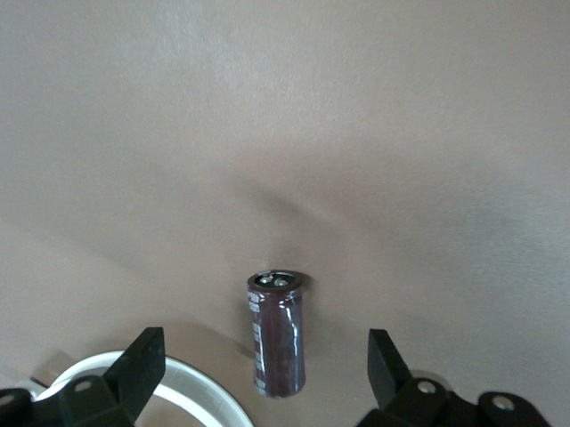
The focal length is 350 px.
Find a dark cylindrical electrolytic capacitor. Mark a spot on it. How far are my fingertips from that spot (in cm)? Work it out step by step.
Where the fingertips would meet: at (266, 347), depth ~ 16.4 cm
Dark cylindrical electrolytic capacitor: at (273, 289), depth ~ 17.7 cm
Ahead = object depth - fingertip depth = 17.7 - 16.4 = 1.3 cm
Right of the fingertips ~ 0.3 cm
Down from the fingertips ~ -2.5 cm
Total distance = sqrt(ahead**2 + right**2 + down**2) = sqrt(1.3**2 + 0.3**2 + (-2.5)**2) = 2.8 cm
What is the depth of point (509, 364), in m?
0.19
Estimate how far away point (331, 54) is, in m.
0.17
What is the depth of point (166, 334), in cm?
21.5
